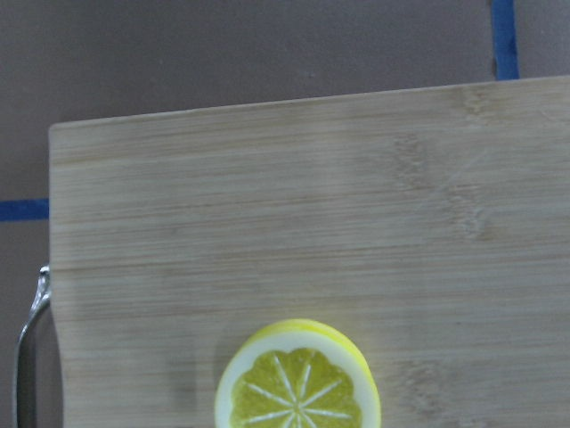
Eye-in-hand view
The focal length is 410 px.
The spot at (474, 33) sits 7.8 inches from the camera.
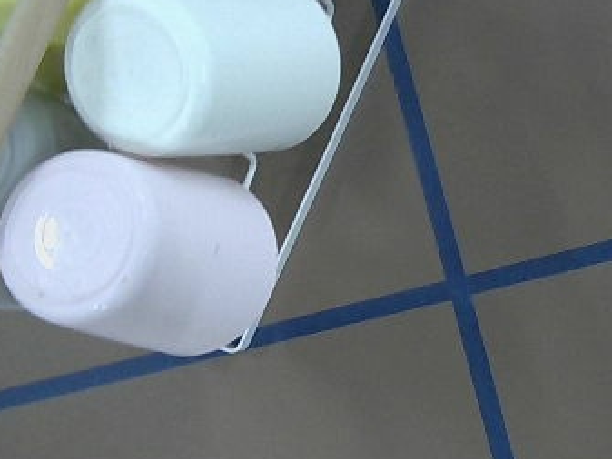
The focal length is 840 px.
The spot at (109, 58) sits 11.1 inches from the camera.
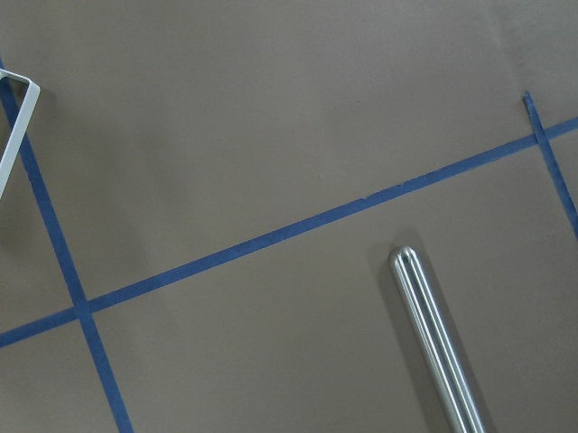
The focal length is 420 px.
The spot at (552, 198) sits 14.2 inches from the camera.
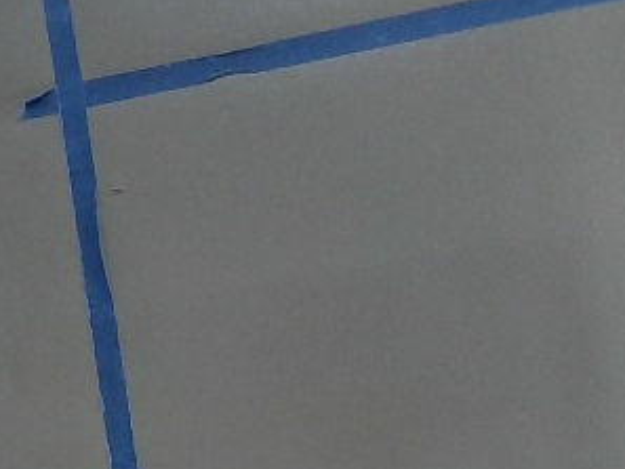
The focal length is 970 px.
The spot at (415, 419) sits 13.2 inches from the camera.
